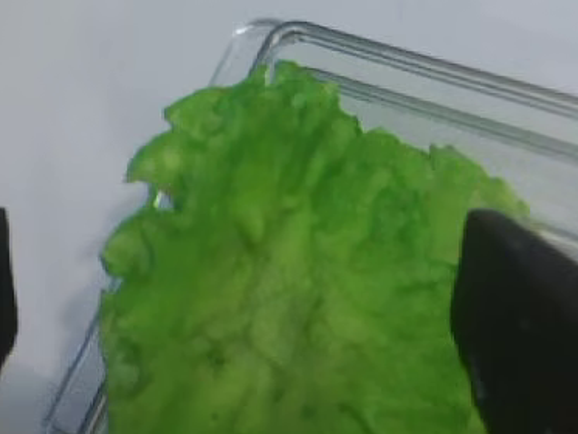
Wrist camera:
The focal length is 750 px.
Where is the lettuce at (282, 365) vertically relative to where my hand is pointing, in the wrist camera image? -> down by 0.053 meters
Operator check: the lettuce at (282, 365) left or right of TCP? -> right
